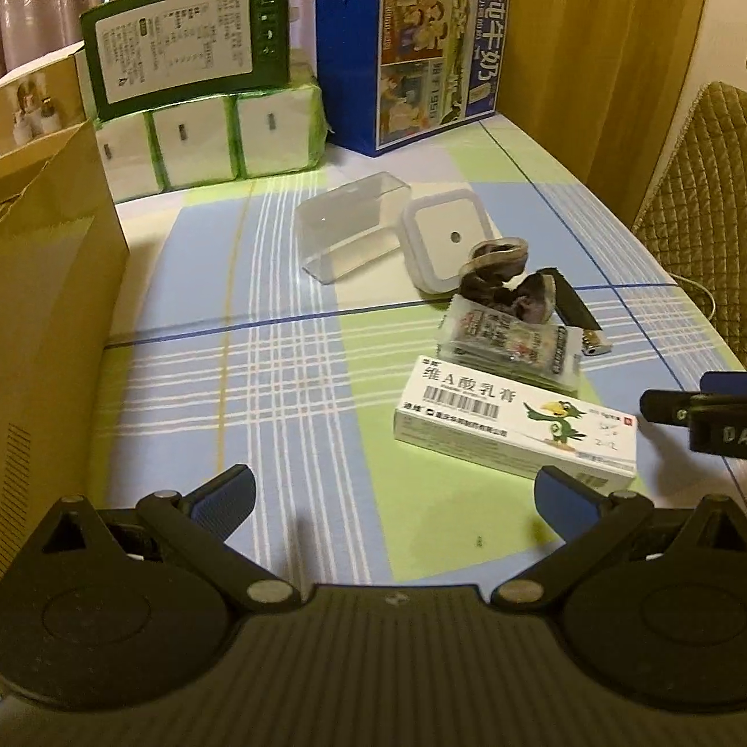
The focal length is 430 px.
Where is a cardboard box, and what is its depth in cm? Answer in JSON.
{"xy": [511, 426], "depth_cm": 20.2}
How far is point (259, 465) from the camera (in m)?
0.21
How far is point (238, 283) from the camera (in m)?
0.30
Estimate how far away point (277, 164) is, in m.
0.40
